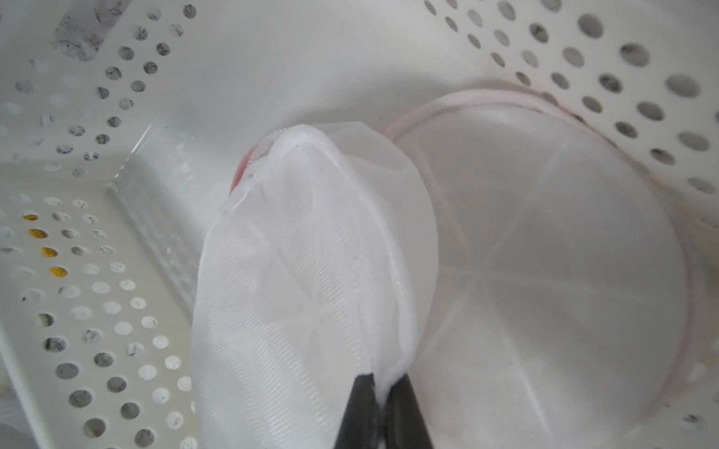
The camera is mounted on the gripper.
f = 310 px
Q1. Guess how far the laundry bag located at (302, 279) is from the lens.
A1. 12.6 cm

Q2. I'd like to know which is nearer the camera: the spot at (40, 175) or the spot at (699, 355).
A2. The spot at (699, 355)

Q3. Estimate the camera's range to the spot at (55, 232).
A3. 19.6 cm

Q4. Could you estimate how far the spot at (220, 106) is from the camera?
A4. 21.2 cm

Q5. What is the true 3D distance from the laundry bag located at (302, 279) to the spot at (55, 232)?
A5. 17.6 cm

Q6. How far would I have to move to get from the spot at (659, 336) to the spot at (523, 419) in a straight line?
A6. 6.3 cm

Q7. I'd like the distance from the camera to the spot at (523, 419).
A7. 13.1 cm

Q8. Depth to the spot at (234, 437), please.
A8. 13.0 cm

